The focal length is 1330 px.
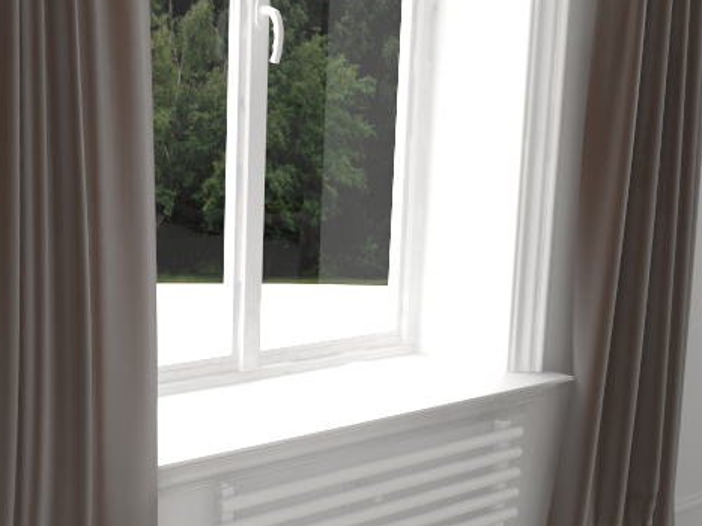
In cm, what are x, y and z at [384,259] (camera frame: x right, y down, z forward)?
(8, -1, 329)

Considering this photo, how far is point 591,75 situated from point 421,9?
45 centimetres

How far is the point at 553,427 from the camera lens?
3.28m

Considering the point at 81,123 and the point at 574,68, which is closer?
the point at 81,123

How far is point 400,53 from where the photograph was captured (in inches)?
128

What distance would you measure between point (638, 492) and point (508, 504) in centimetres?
36

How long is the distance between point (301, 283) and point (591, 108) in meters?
0.77

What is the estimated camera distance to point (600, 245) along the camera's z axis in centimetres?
310

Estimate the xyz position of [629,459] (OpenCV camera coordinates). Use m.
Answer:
(0.67, 0.48, 3.22)

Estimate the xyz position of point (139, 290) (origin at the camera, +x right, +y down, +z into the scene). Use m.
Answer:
(-0.34, 0.05, 2.15)

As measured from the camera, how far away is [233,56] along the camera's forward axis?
113 inches

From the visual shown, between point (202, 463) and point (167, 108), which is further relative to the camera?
point (167, 108)

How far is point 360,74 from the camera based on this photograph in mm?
3152

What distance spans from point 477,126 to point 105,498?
1.45 metres

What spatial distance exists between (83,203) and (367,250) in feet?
4.25

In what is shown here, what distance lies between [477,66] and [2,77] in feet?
4.86

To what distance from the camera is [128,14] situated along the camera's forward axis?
208 cm

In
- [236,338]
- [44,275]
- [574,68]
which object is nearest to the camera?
[44,275]

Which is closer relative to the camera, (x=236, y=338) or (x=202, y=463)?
(x=202, y=463)

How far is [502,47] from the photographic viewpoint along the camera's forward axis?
312 centimetres

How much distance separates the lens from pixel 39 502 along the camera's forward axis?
2.04 metres

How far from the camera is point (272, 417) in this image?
8.69 feet

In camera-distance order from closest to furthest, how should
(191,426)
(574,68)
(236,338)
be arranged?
(191,426) → (236,338) → (574,68)
